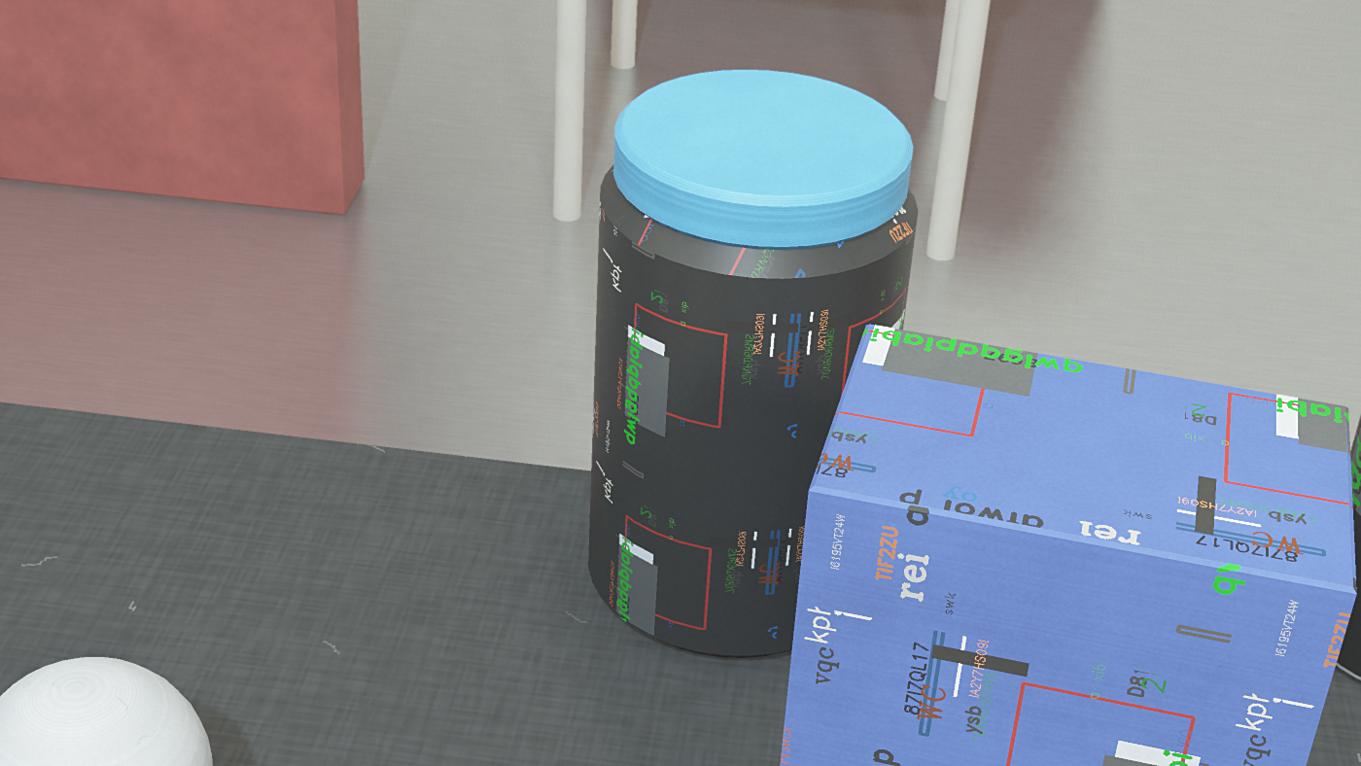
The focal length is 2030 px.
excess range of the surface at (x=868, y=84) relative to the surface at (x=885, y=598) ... 79.2 inches.
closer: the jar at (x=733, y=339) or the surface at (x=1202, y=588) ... The surface at (x=1202, y=588).
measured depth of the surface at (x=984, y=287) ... 78.3 inches.
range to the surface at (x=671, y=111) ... 20.6 inches.
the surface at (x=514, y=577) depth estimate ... 23.4 inches.
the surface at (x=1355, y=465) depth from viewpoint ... 21.7 inches.
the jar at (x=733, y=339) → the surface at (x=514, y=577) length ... 5.0 inches.
